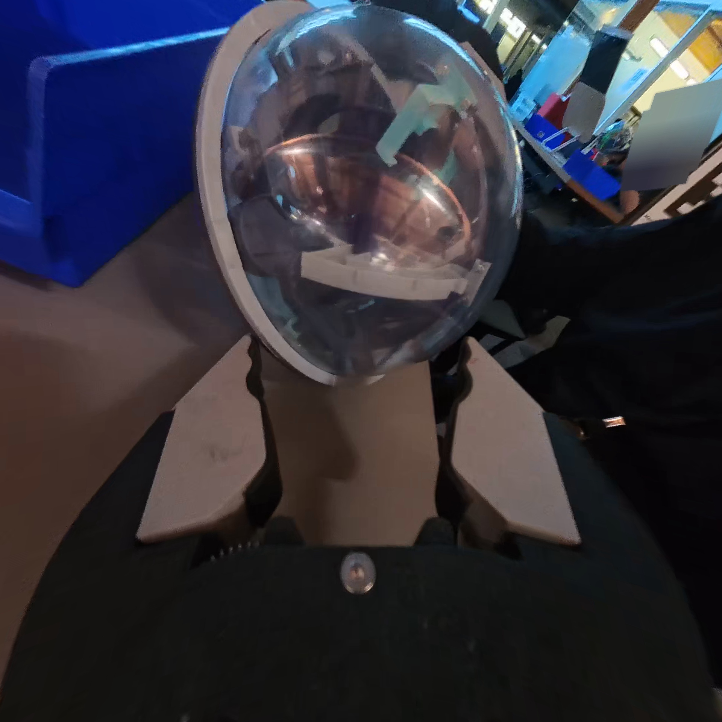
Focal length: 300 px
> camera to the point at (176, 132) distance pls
175 mm
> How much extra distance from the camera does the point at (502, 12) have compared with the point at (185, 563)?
4881 mm
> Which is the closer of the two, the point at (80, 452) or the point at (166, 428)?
The point at (166, 428)
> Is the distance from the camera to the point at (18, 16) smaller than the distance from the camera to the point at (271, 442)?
No
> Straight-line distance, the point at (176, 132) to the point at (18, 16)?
249 mm
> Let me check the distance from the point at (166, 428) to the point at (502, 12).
7847 mm
